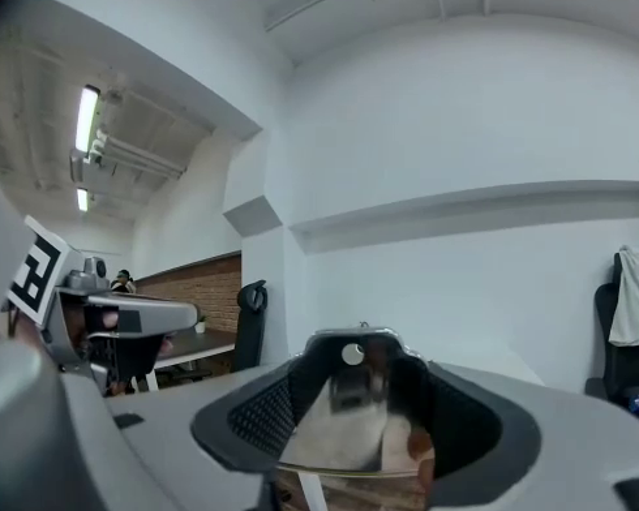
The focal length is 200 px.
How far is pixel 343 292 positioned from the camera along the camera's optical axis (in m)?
1.096

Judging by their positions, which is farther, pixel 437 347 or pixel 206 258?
pixel 206 258

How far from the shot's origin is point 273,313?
1108 millimetres

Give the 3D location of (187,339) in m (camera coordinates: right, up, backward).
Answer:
(-1.114, -0.662, -1.445)

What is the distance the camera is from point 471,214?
769 millimetres

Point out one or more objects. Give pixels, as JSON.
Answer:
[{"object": "table", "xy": [489, 368]}]

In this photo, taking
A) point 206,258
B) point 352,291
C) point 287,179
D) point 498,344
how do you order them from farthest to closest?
point 206,258, point 287,179, point 352,291, point 498,344

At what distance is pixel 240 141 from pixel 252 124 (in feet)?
0.667

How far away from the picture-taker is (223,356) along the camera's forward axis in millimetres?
1635

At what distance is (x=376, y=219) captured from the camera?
3.430ft

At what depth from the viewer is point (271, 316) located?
1.112m

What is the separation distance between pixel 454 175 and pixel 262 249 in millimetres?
1110

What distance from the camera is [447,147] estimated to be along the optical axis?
723 mm

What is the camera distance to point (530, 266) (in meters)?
0.583

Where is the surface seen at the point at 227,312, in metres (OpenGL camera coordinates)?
(-0.840, -0.496, -1.708)

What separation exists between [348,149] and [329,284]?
783mm

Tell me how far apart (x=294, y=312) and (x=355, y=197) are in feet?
2.323

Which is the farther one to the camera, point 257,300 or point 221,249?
point 221,249
